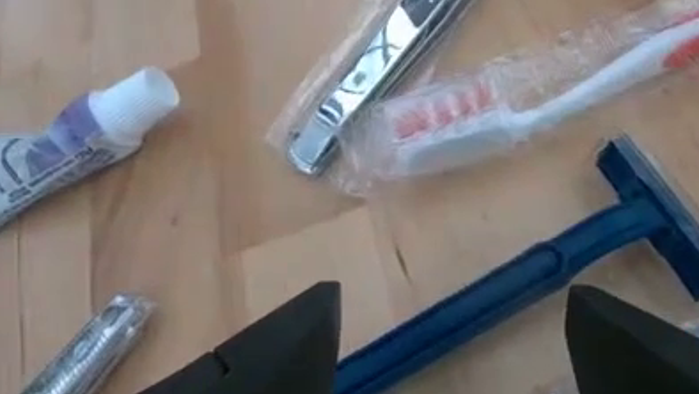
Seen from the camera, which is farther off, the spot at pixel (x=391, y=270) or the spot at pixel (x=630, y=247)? The spot at pixel (x=391, y=270).
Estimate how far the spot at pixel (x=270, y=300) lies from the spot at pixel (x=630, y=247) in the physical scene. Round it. 9 centimetres.
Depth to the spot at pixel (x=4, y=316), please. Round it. 19 centimetres.
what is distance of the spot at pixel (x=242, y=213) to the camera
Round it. 17 centimetres.
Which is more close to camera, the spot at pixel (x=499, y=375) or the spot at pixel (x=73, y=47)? The spot at pixel (x=499, y=375).
